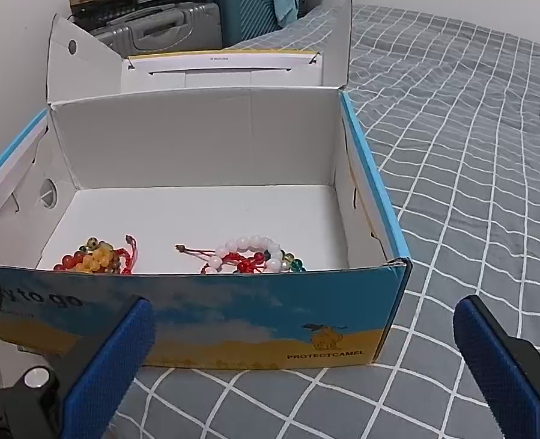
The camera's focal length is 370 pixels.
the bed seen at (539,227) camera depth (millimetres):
353
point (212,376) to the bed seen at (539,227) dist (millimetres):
385
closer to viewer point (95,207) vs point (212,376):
point (212,376)
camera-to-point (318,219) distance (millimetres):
387
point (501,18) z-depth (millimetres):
915
